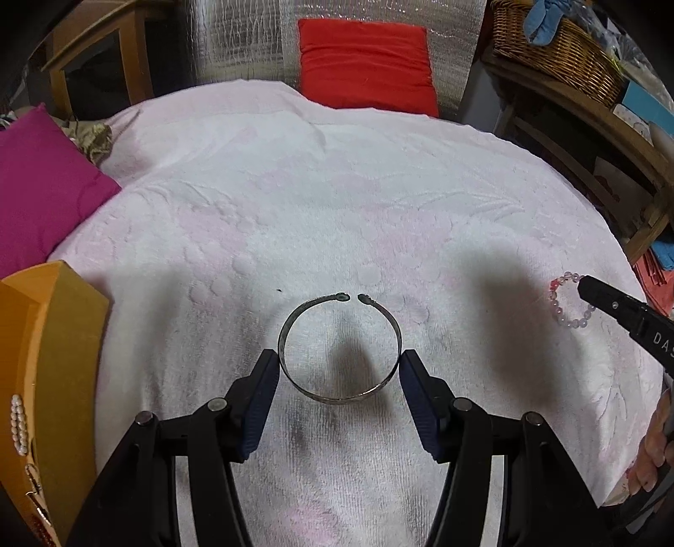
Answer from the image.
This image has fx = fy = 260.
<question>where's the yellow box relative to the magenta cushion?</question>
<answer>The yellow box is just in front of the magenta cushion, on the left side of the view.</answer>
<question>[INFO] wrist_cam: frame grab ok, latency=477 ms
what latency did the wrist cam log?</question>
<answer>477 ms</answer>
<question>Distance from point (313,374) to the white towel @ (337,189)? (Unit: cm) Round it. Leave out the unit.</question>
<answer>19</answer>
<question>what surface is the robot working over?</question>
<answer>a white cloth with faint pink patches</answer>
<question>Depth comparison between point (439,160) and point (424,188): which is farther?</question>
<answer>point (439,160)</answer>
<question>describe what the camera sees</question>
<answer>Two black gripper fingers hold a thin open metal bangle over a white cloth, with a beaded bracelet at another black gripper on the right, cushions at the back and left, and a yellow box at the left.</answer>
